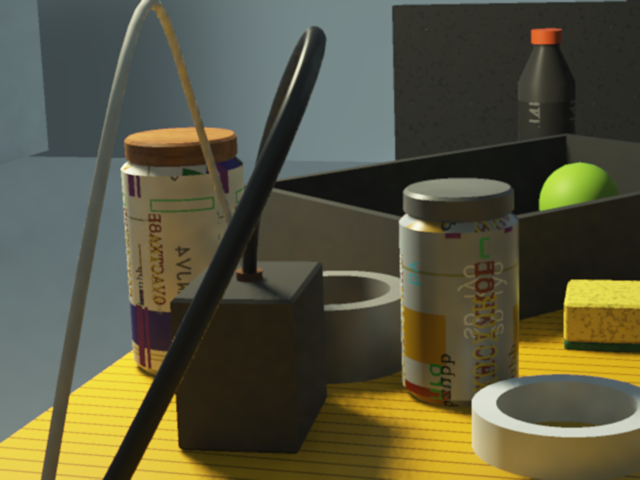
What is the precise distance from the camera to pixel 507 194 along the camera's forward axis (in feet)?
2.66

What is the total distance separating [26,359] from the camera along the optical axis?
10.818ft

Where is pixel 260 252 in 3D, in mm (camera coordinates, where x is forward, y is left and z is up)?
(1150, 49, -10)

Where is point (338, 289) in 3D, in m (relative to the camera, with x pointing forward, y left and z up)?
(0.956, -0.013, -0.034)

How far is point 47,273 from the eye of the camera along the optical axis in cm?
413.6

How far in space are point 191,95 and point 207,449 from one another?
0.638 ft

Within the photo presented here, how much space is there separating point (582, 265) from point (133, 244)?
13.59 inches

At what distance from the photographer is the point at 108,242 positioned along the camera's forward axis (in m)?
4.53

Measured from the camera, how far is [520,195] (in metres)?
1.34

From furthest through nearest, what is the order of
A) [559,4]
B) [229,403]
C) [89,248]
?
1. [559,4]
2. [229,403]
3. [89,248]

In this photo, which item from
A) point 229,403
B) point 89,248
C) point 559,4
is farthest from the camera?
point 559,4

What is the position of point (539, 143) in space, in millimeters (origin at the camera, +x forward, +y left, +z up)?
(1341, -211, 93)

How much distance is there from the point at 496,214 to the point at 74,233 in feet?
13.07

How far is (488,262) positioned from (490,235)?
1.6cm

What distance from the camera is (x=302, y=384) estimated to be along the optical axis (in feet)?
2.52

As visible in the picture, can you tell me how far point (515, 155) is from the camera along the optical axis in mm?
1325

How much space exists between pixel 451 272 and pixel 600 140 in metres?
0.57

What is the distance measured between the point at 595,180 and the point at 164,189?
18.29 inches

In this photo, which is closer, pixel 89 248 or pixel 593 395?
pixel 89 248

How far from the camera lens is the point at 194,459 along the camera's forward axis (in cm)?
76.0

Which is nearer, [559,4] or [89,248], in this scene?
[89,248]

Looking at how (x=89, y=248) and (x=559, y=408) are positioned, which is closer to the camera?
(x=89, y=248)

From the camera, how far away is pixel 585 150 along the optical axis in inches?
52.91
